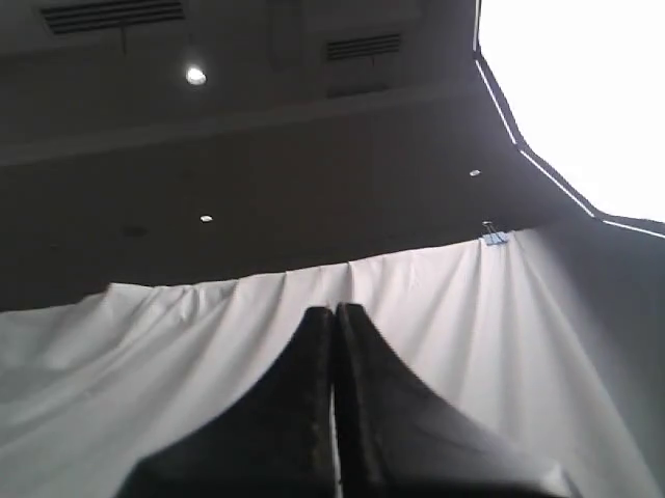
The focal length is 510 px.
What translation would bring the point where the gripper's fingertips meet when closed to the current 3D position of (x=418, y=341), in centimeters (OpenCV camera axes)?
(17.5, 20.1, 90.7)

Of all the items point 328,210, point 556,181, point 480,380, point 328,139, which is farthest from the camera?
point 328,210

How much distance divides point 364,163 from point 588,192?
2.305 m

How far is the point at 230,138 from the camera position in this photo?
2.980 meters

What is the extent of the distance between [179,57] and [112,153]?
76.2cm

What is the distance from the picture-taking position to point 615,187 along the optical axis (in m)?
0.989

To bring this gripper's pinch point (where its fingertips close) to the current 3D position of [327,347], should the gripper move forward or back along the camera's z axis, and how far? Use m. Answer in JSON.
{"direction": "back", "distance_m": 0.025}

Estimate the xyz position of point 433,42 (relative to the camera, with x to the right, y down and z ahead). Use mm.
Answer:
(539, -959, 2680)

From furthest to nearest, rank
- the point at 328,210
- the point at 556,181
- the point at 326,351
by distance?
the point at 328,210
the point at 556,181
the point at 326,351

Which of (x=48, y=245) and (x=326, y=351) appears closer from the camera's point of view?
(x=326, y=351)

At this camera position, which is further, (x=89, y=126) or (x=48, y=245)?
(x=48, y=245)

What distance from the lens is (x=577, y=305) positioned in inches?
41.01

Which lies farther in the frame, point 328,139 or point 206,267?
point 206,267

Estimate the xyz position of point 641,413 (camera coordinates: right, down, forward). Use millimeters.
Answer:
(556, 336, 922)

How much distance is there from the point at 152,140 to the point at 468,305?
233.1 cm

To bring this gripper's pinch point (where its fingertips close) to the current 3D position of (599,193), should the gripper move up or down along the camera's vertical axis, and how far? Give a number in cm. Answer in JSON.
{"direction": "up", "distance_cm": 9.7}

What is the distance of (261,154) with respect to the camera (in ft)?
10.254

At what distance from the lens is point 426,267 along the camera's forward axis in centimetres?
110.4

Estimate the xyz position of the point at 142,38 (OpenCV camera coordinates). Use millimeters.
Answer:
(-862, -861, 2373)

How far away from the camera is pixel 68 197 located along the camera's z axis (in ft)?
10.205

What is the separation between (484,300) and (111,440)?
0.759 m

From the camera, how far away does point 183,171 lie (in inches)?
123.13

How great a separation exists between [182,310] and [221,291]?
87 mm

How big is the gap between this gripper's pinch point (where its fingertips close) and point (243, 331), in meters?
0.942

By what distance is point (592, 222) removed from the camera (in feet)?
3.642

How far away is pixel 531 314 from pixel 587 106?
41.9 centimetres

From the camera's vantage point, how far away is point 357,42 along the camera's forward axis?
8.526ft
